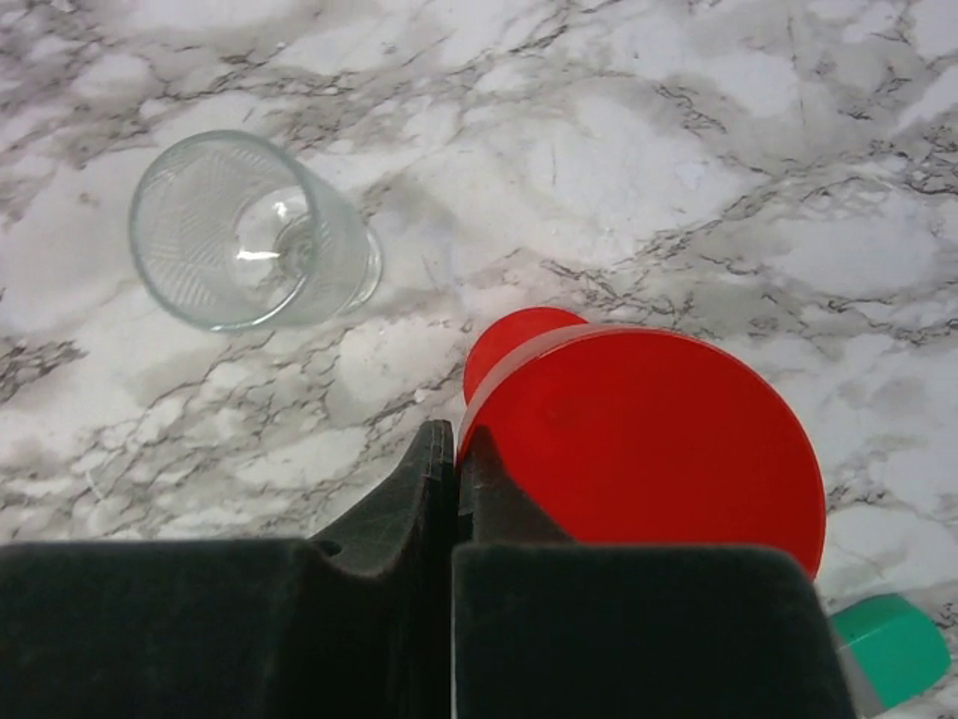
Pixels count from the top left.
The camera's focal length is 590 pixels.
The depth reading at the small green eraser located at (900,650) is 287 millimetres.
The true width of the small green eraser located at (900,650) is 41 millimetres.
